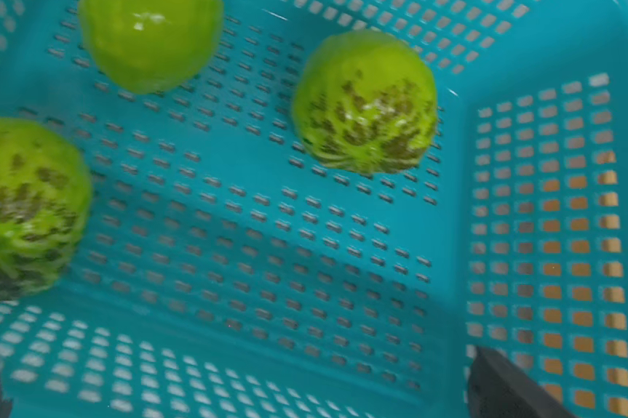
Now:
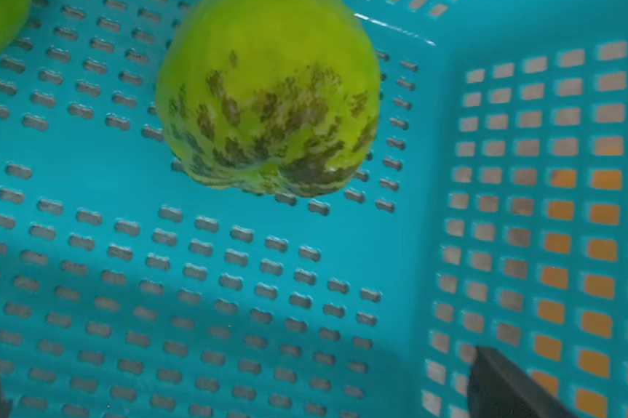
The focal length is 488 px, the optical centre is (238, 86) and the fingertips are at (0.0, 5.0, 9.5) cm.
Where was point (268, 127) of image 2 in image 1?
[381, 114]
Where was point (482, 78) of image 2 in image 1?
[490, 112]
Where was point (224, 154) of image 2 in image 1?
[350, 132]
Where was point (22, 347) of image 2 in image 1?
[196, 275]
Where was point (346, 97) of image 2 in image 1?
[422, 101]
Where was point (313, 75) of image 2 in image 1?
[405, 85]
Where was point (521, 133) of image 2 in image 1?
[520, 143]
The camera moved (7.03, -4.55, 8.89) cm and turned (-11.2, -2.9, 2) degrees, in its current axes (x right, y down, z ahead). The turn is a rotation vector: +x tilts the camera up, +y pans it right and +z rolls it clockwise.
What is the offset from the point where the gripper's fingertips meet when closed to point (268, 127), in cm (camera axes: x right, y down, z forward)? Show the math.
Same point in image 1: (381, 114)
Lens distortion: small
Corrected for the turn = (381, 114) rotated by (11.2, 2.9, -2) degrees = (409, 12)
Shift in x = 409 − 268 = 141 px
Pixels from centre = 409 − 238 = 171 px
Depth = (focal length × move right − pixels from centre × move ahead) ÷ shift = (488 × 7.03 − 171 × 8.89) ÷ 141 = (3430.64 − 1520.19) ÷ 141 = 1910.45 ÷ 141 = 13.5 cm
Right of the camera = (x − centre x) × depth ÷ focal length = (268 − 238) × 13.5 ÷ 488 = 0.8 cm
Down from the camera = (y − centre y) × depth ÷ focal length = (127 − 86) × 13.5 ÷ 488 = 1.1 cm
Offset = (right, down, depth) − fingertips = (0.8, 1.1, 13.5) − (0.0, 5.0, 9.5) = (0.8, -3.9, 4.0) cm
If I closed now, would that point be between the fingertips? no
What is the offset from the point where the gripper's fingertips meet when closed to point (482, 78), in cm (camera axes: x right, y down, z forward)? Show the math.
Same point in image 1: (490, 112)
Lens distortion: small
Corrected for the turn = (490, 112) rotated by (11.2, 2.9, -2) degrees = (524, 6)
Shift in y = 6 − 78 = -72 px
Pixels from centre = 6 − 86 = -80 px
Depth = (focal length × move down − pixels from centre × move ahead) ÷ shift = (488 × (-4.55) − (-80) × 8.89) ÷ (-72) = (-2220.4 − (-711.2)) ÷ (-72) = -1509.2 ÷ (-72) = 21.0 cm
Right of the camera = (x − centre x) × depth ÷ focal length = (482 − 238) × 21.0 ÷ 488 = 10.5 cm
Down from the camera = (y − centre y) × depth ÷ focal length = (78 − 86) × 21.0 ÷ 488 = -0.3 cm
Offset = (right, down, depth) − fingertips = (10.5, -0.3, 21.0) − (0.0, 5.0, 9.5) = (10.5, -5.3, 11.5) cm
If I closed now, would that point be between the fingertips? no
